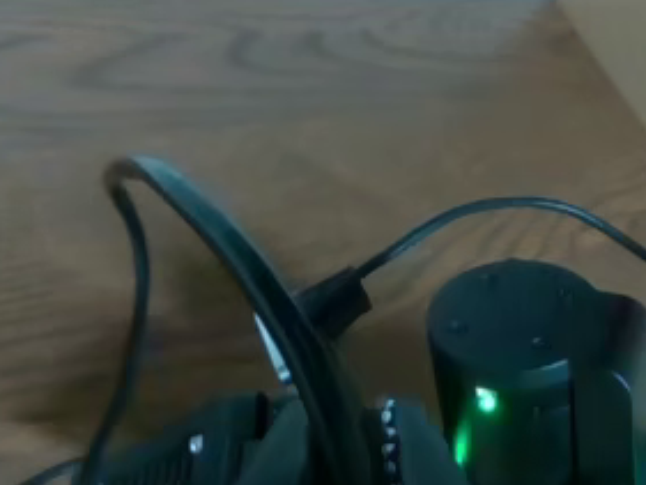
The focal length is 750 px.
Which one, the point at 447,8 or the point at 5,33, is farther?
the point at 447,8

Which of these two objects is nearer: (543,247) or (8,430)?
(8,430)

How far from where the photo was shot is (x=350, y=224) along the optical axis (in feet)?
1.986

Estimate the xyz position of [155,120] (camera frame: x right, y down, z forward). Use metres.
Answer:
(-0.126, -0.093, 0.562)

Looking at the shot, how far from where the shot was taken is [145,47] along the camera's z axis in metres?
0.596

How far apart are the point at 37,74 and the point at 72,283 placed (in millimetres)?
166

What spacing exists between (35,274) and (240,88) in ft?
0.796

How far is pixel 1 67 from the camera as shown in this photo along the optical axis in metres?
0.521

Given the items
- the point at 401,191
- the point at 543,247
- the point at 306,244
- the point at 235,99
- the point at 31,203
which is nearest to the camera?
the point at 31,203

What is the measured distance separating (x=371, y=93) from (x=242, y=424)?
18.28 inches

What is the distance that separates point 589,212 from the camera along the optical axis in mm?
776

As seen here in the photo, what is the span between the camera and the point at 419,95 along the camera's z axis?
0.739 metres

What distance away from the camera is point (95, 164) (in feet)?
1.706

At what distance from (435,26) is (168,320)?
0.493m

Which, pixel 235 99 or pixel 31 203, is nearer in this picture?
pixel 31 203

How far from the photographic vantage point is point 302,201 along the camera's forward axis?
0.593 meters

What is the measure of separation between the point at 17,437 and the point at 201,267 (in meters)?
0.159

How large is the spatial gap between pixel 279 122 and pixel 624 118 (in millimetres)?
516

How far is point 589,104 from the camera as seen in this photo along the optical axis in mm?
896

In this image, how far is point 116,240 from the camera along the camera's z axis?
0.498m

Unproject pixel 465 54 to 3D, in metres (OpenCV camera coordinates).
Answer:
(0.161, -0.213, 0.821)

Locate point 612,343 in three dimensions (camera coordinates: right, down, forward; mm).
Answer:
(86, 30, 222)

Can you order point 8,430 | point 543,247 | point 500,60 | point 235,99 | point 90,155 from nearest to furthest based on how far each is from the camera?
point 8,430, point 90,155, point 235,99, point 543,247, point 500,60
